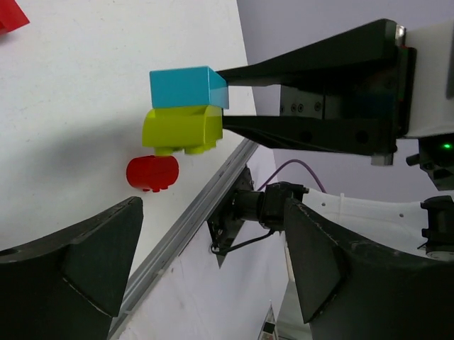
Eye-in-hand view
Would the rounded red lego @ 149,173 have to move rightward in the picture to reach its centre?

Yes

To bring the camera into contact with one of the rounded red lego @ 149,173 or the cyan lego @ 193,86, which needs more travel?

The rounded red lego

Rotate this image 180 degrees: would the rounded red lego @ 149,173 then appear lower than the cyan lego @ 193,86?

No

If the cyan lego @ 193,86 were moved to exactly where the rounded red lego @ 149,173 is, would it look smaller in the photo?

Yes

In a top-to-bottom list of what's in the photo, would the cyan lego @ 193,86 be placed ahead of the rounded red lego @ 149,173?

Yes

